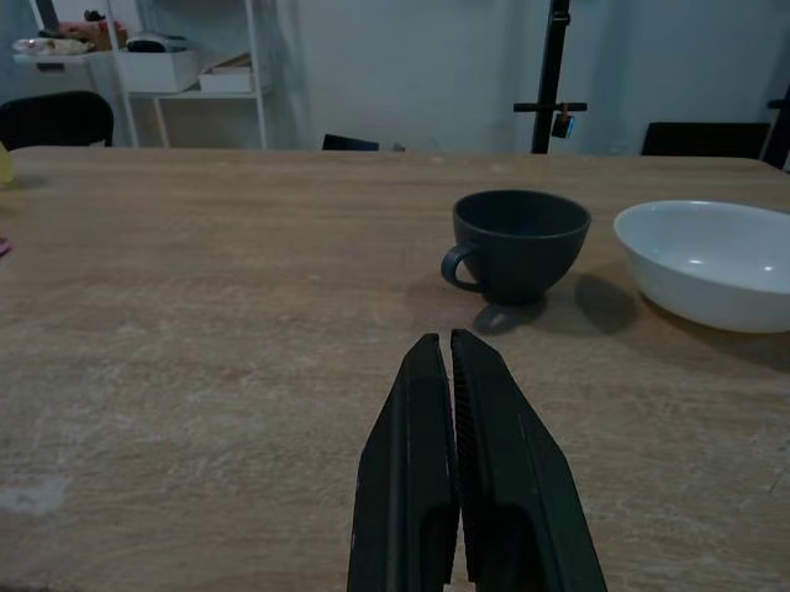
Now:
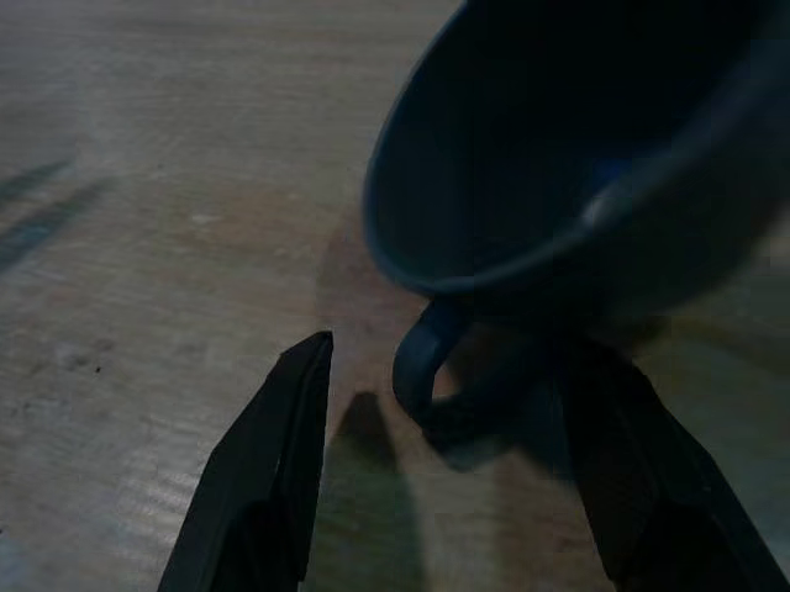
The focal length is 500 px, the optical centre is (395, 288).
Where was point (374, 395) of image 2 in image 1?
[422, 313]
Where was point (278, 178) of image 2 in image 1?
[353, 264]
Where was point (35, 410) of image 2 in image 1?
[308, 326]
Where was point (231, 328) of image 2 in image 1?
[364, 304]
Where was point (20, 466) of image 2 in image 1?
[315, 336]
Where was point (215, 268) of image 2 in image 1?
[346, 290]
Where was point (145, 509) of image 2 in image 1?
[365, 338]
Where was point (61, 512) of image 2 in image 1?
[339, 342]
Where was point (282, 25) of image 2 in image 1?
[312, 204]
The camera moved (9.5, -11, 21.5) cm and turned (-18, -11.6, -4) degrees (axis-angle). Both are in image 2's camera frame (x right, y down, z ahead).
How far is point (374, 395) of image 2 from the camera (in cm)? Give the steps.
Match in image 1: (422, 313)
Lens distortion: small
Corrected for the turn = (422, 313) rotated by (18, 11.6, 4) degrees = (533, 156)
Shift in y = 156 - 395 = -239 px
Pixels from centre = 156 - 288 = -132 px
Depth = (focal length * move down - pixels from centre * move ahead) / shift = (500 * (-11) - (-132) * 21.5) / (-239) = (-5500 - (-2838)) / (-239) = -2662 / (-239) = 11.1 cm
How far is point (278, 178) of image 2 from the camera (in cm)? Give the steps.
Match in image 1: (353, 264)
Lens distortion: small
Corrected for the turn = (353, 264) rotated by (18, 11.6, 4) degrees = (464, 98)
Shift in x = 464 - 278 = 186 px
Pixels from centre = 464 - 395 = 69 px
Depth = (focal length * move right - pixels from centre * move ahead) / shift = (500 * 9.5 - 69 * 21.5) / 186 = (4750 - 1483.5) / 186 = 3266.5 / 186 = 17.6 cm
